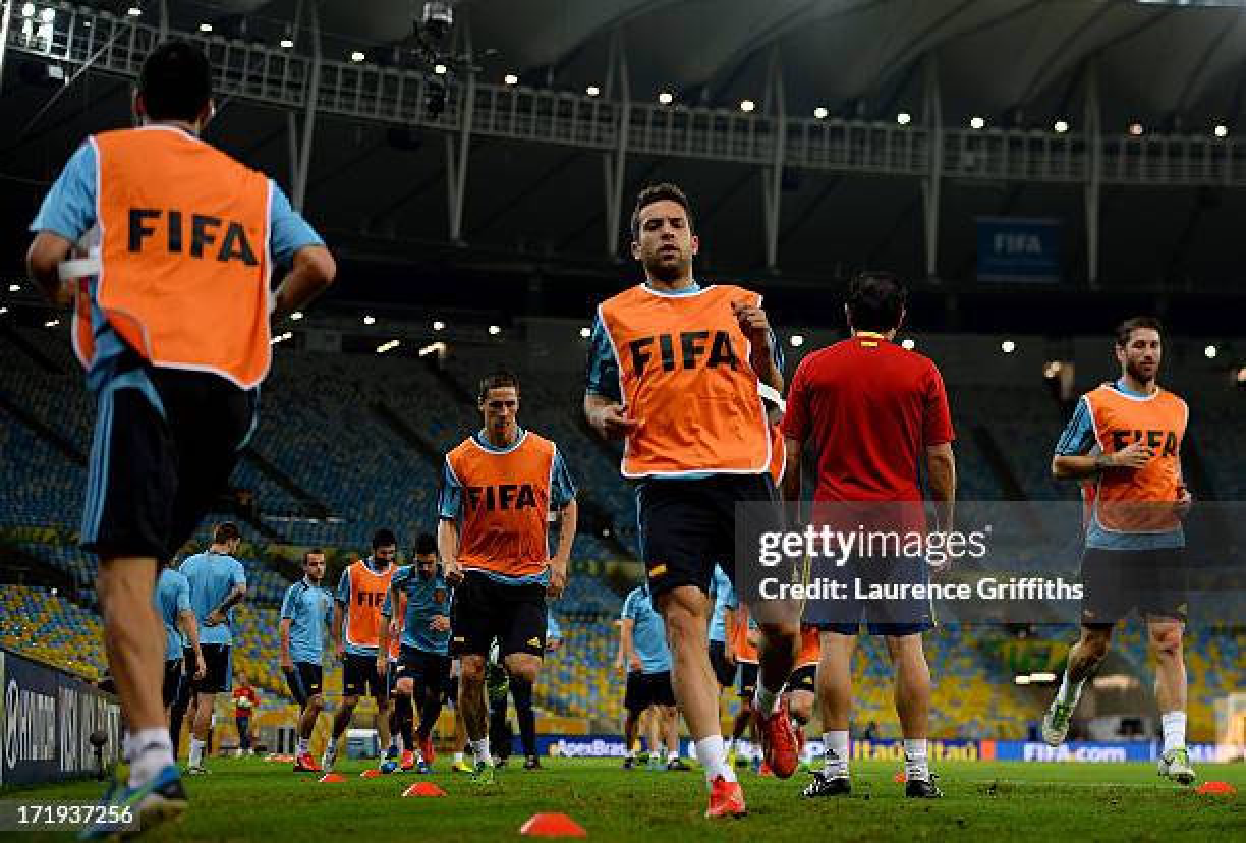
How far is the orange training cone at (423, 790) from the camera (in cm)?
803.9
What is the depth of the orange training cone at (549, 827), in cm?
491.0
